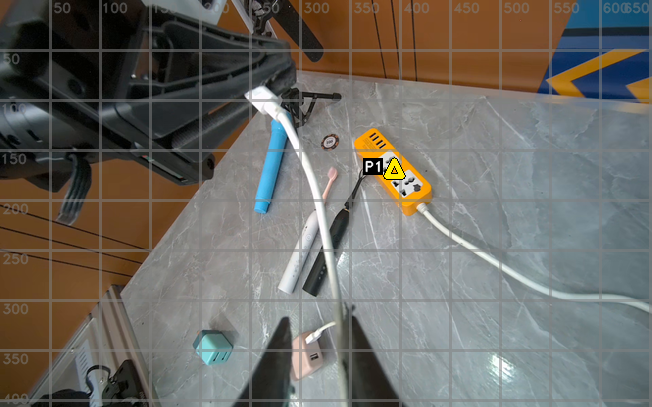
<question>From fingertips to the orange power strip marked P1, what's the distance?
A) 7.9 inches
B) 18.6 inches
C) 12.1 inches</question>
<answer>C)</answer>
